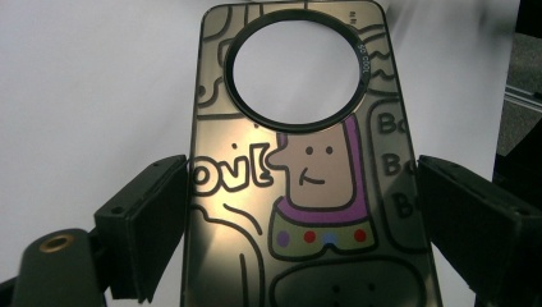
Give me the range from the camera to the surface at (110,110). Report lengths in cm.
23.2 cm

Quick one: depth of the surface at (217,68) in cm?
9.9 cm

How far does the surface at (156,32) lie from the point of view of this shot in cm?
27.8 cm

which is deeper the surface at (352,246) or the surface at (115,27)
the surface at (115,27)

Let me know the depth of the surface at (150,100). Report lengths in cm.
23.8 cm

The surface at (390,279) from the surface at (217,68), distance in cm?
8.6 cm

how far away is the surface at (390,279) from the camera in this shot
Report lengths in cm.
7.5 cm

